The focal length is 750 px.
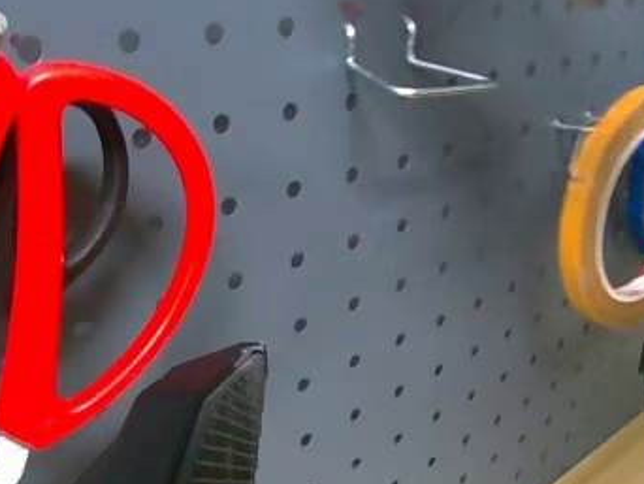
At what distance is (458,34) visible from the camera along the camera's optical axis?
0.846ft

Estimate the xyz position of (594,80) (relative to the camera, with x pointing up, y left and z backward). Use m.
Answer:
(0.070, -0.117, -0.315)

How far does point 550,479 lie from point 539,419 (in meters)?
0.055

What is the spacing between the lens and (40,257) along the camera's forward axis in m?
0.150

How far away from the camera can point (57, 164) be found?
15.0 cm

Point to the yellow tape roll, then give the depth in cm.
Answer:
[635,208], 33.9 cm

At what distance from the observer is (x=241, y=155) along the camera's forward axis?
0.221m

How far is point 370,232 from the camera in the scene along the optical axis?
25.9 centimetres

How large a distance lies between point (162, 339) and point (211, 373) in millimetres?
86

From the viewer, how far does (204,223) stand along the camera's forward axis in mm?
180

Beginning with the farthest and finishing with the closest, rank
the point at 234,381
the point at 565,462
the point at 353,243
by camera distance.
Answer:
the point at 565,462 > the point at 353,243 > the point at 234,381

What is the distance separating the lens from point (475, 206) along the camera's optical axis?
0.944ft

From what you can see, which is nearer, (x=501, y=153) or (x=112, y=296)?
(x=112, y=296)

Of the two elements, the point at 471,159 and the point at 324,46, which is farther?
the point at 471,159

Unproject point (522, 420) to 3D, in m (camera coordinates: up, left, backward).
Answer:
(-0.090, -0.100, -0.362)

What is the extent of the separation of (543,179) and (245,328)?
148 millimetres

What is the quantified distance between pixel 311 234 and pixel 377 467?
111 mm

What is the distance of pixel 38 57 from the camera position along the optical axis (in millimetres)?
179
